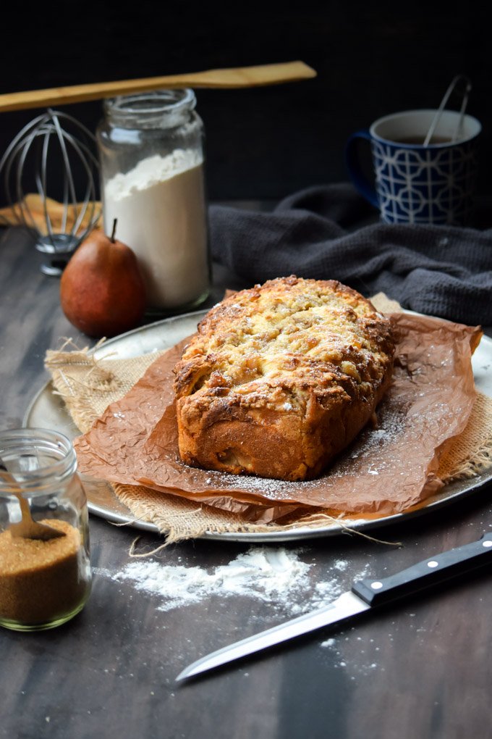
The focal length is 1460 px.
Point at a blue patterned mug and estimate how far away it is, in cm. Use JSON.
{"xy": [419, 166], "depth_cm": 130.0}
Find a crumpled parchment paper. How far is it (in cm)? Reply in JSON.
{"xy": [349, 479], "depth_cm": 94.8}
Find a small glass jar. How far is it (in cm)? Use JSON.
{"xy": [158, 193], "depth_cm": 118.5}
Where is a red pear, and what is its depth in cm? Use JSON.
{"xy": [103, 287], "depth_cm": 116.9}
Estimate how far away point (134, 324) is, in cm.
119.8
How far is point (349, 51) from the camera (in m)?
1.426
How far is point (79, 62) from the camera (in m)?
1.436
